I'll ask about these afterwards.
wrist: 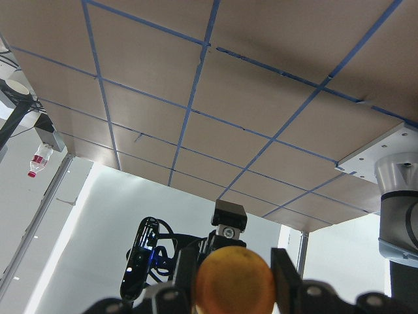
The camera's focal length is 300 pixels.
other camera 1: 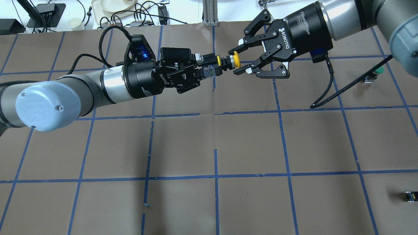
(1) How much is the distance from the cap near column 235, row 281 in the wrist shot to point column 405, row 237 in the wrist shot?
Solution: Between the cap near column 235, row 281 in the wrist shot and point column 405, row 237 in the wrist shot, the distance is 60.8 cm.
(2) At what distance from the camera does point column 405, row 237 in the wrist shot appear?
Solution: The camera is separated from point column 405, row 237 in the wrist shot by 61.7 cm.
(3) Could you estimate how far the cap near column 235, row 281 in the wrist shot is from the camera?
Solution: In camera coordinates, the cap near column 235, row 281 in the wrist shot has a depth of 15.7 cm.
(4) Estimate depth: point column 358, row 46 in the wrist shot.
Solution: The distance from the camera to point column 358, row 46 in the wrist shot is 49.0 cm.
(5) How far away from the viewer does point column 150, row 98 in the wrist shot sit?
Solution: The camera's distance to point column 150, row 98 in the wrist shot comes out to 79.9 cm.
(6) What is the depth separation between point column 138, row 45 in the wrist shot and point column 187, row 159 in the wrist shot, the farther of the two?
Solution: Measured from the camera, point column 187, row 159 in the wrist shot sits behind point column 138, row 45 in the wrist shot by 46.8 cm.
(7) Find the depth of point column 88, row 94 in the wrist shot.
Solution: Looking through the camera, point column 88, row 94 in the wrist shot is about 85.8 cm away.
